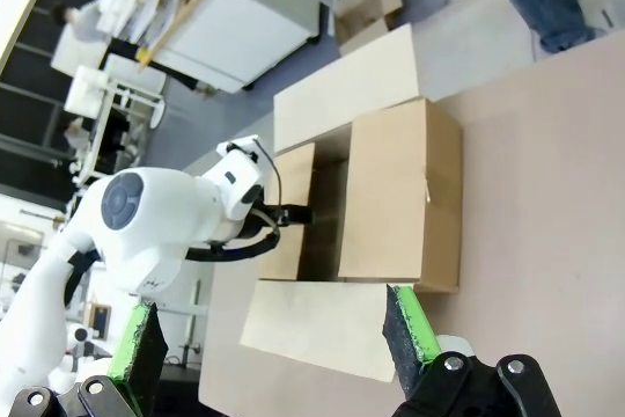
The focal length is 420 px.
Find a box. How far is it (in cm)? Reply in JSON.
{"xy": [379, 178], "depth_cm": 56.0}
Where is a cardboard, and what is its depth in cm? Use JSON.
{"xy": [302, 321], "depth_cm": 62.6}
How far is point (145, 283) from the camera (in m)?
0.484
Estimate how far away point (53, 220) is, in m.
5.045
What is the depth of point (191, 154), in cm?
372.7
